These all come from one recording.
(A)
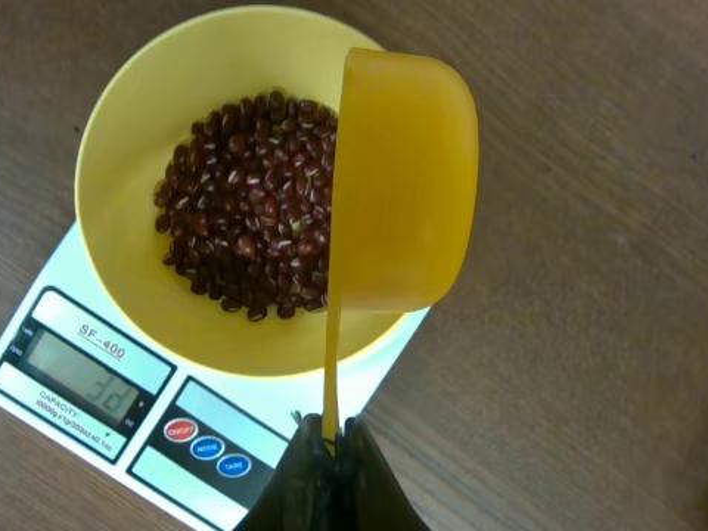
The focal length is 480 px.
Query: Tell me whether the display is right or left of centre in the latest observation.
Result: left
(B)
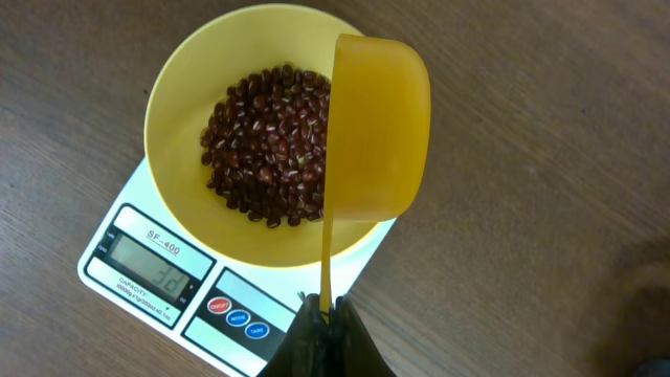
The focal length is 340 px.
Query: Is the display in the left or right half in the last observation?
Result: left
